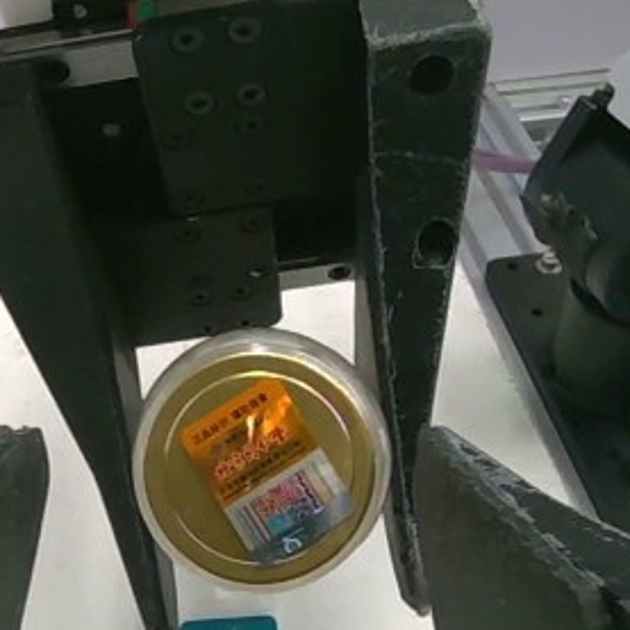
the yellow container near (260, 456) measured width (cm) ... 4.1
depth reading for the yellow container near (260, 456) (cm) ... 14.1
